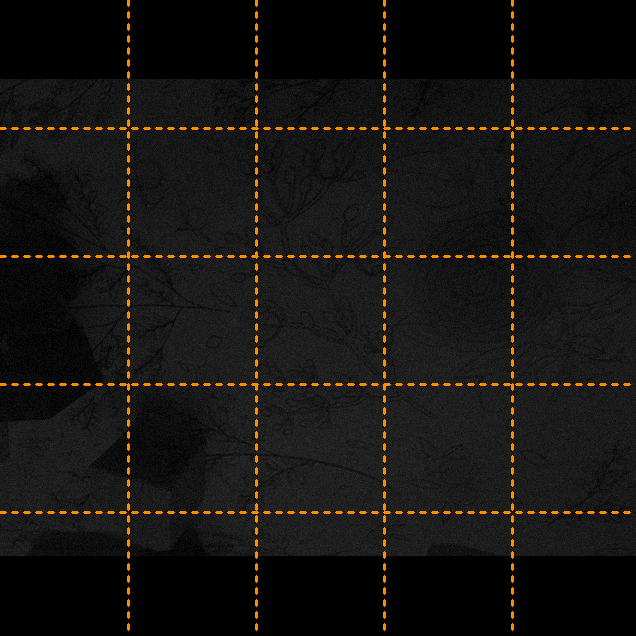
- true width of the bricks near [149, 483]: 4.4 cm
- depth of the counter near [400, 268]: 14.6 cm
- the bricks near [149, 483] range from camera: 16.7 cm
